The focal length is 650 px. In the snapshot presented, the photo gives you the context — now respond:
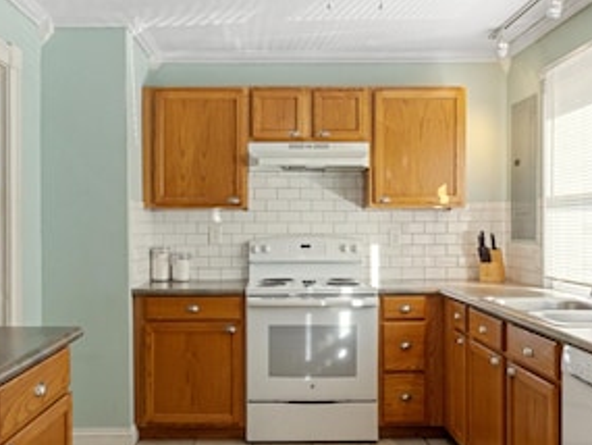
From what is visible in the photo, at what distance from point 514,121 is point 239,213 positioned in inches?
77.3

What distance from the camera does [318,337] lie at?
12.7 ft

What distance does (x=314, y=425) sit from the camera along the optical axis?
384cm

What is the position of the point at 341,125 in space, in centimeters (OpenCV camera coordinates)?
(29, -63, 425)

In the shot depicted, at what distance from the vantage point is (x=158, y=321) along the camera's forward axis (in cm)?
387

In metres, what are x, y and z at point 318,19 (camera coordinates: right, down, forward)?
(0.13, -1.17, 3.76)

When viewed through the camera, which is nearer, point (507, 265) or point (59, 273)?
point (59, 273)

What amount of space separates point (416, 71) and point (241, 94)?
1.23m

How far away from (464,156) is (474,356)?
57.4 inches

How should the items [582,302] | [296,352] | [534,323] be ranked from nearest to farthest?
[534,323], [582,302], [296,352]

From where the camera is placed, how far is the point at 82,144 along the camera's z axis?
3.73 meters

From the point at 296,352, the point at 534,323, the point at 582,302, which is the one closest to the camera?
the point at 534,323

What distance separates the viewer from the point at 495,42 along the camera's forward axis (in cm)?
417

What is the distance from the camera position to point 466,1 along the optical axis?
347 centimetres

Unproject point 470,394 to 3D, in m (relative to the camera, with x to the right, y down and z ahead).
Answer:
(0.91, 0.90, 3.42)

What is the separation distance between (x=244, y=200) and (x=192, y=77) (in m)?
0.96

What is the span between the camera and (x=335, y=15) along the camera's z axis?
145 inches

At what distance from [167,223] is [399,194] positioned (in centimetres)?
158

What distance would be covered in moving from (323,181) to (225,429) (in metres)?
1.75

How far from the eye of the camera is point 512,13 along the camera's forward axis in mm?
3690

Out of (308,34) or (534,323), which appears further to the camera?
(308,34)

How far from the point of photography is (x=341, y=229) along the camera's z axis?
4.48 m

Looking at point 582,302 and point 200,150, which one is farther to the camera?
point 200,150
